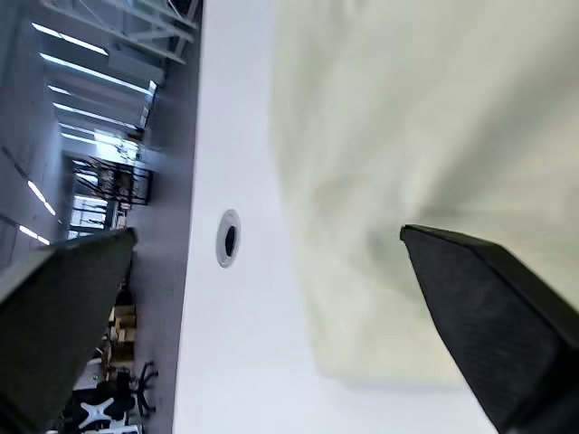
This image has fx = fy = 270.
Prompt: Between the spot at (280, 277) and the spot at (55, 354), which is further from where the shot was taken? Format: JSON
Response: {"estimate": "spot at (280, 277)"}

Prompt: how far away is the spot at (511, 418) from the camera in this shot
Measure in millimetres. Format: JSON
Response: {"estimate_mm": 52}

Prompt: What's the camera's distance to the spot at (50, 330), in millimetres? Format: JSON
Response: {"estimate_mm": 59}

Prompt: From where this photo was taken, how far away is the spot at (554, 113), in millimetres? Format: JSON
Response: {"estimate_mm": 102}

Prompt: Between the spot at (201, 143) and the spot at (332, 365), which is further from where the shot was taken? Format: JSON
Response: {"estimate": "spot at (201, 143)"}

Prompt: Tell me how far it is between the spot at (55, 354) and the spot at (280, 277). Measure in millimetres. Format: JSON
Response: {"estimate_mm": 175}

